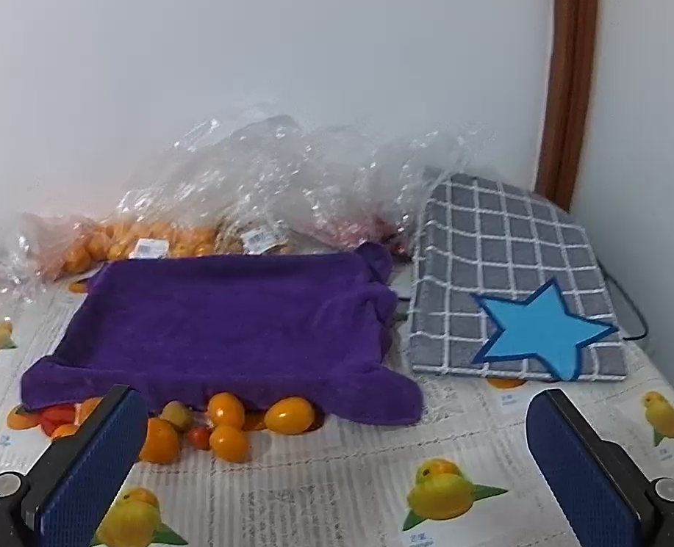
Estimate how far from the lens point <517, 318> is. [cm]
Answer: It's 46.3cm away.
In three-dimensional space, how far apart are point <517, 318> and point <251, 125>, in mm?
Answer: Just about 444mm.
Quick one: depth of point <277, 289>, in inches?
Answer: I'd estimate 21.5in.
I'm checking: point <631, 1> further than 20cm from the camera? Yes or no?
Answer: Yes.
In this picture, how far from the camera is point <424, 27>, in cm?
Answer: Point <424, 27> sits about 58.2cm away.
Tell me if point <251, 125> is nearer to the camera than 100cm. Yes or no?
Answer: Yes.
